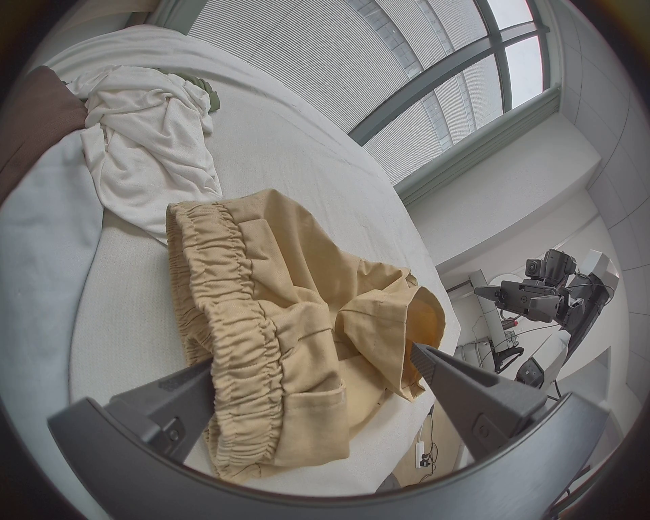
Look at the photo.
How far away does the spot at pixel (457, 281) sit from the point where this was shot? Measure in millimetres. Roughly 2079 millimetres from the viewpoint.
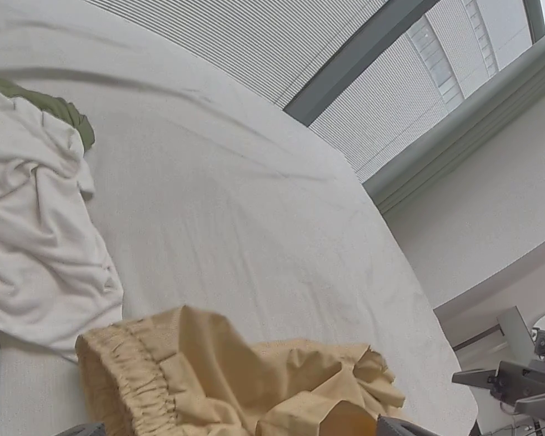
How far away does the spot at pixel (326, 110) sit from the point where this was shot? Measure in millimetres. Roughly 1527 millimetres from the viewpoint.
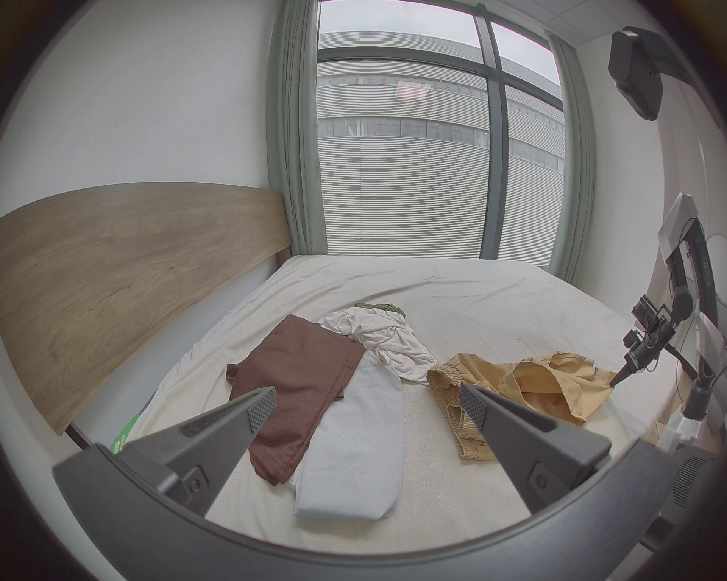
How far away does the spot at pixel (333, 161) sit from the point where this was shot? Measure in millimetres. Roughly 1269 millimetres from the viewpoint.
